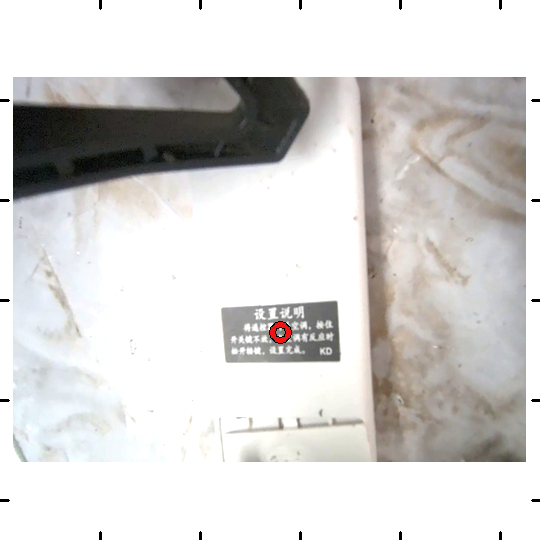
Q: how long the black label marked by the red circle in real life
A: 37 millimeters
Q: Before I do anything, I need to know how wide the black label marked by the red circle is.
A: 17 millimeters
